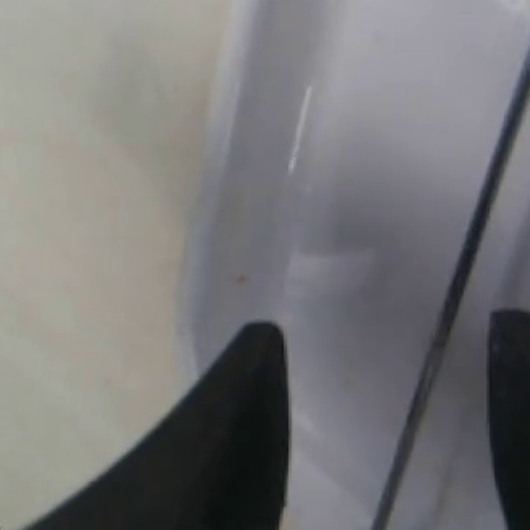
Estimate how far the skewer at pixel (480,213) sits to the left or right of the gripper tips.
1.6 cm right
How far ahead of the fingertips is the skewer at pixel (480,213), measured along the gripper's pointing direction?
about 2.0 cm
